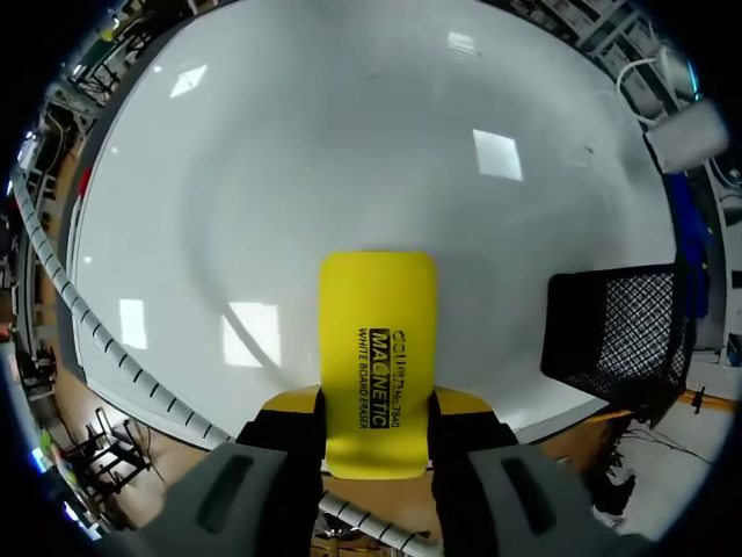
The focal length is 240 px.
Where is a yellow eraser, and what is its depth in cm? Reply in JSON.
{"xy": [377, 295], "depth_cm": 9.2}
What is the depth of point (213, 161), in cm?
12.3
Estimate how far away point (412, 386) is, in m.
0.09
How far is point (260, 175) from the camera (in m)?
0.12
